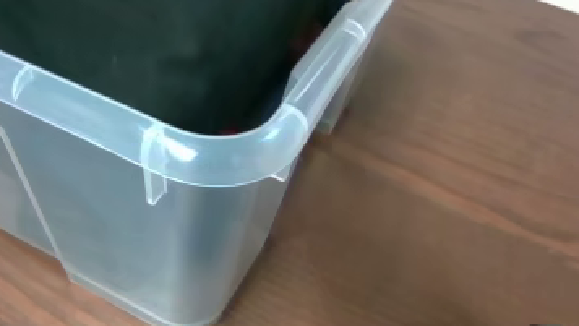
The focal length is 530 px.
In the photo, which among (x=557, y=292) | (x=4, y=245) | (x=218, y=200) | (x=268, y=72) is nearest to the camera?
(x=218, y=200)

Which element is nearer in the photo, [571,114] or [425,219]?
[425,219]

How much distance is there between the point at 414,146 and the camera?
14.10 inches

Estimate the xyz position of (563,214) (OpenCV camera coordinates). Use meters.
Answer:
(0.170, 0.032, 0.337)

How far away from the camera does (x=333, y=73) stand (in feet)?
0.55

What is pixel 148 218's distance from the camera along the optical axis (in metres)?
0.17

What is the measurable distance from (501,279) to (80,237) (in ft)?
0.72

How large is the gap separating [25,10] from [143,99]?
57 mm

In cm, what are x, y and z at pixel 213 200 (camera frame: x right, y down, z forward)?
(-2.2, 1.1, 15.3)

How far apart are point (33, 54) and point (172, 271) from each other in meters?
0.10

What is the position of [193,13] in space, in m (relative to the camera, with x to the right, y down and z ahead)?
(-0.037, -0.057, 0.199)

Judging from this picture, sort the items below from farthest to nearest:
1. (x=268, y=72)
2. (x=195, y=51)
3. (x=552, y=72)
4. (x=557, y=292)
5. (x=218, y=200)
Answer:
(x=552, y=72) → (x=557, y=292) → (x=268, y=72) → (x=195, y=51) → (x=218, y=200)

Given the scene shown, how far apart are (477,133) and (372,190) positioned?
0.354ft

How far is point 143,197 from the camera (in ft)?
0.52

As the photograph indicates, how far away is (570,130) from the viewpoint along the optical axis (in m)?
0.40

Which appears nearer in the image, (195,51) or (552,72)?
(195,51)

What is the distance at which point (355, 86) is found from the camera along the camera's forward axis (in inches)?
15.56

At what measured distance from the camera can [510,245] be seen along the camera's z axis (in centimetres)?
31.0

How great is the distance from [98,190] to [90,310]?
0.308 feet

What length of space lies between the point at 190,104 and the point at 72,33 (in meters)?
0.05

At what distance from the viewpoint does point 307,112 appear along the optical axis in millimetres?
151

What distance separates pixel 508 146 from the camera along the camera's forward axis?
376mm

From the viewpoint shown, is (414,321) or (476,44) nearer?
(414,321)
